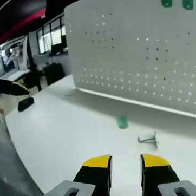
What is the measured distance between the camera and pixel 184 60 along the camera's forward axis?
0.666 feet

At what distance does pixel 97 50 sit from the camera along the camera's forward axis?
1.148 feet

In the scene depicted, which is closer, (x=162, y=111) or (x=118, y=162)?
(x=118, y=162)

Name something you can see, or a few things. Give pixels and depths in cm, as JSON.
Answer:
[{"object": "white desk", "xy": [48, 130], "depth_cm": 31.7}]

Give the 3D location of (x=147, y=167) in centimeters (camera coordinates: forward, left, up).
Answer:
(7.0, -3.5, -5.4)

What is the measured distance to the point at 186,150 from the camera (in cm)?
17.2

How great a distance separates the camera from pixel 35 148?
262mm

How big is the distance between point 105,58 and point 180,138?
30.9 cm

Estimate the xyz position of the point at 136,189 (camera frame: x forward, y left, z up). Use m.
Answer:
(0.141, -0.054, -0.157)

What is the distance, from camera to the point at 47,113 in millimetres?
397

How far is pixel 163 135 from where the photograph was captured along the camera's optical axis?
22.8 centimetres

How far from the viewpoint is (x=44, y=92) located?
580 mm

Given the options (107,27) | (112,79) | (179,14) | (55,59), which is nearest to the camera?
(179,14)

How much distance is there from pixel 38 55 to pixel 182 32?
551.8 cm

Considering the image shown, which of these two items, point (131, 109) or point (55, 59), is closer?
point (131, 109)

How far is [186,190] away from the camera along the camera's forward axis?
0.107 feet

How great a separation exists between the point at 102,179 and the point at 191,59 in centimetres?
28.6

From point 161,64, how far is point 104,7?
0.770ft
